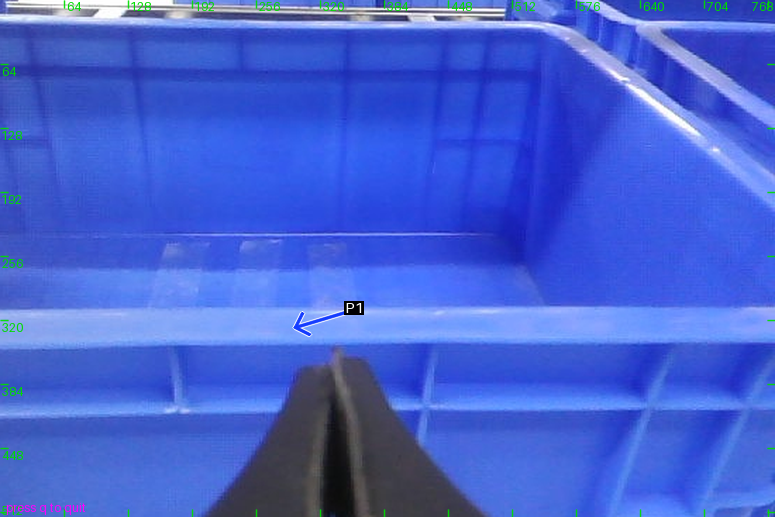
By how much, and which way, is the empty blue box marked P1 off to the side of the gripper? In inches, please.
0.3 inches left
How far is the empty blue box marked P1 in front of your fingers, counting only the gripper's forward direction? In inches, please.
roughly 2.1 inches
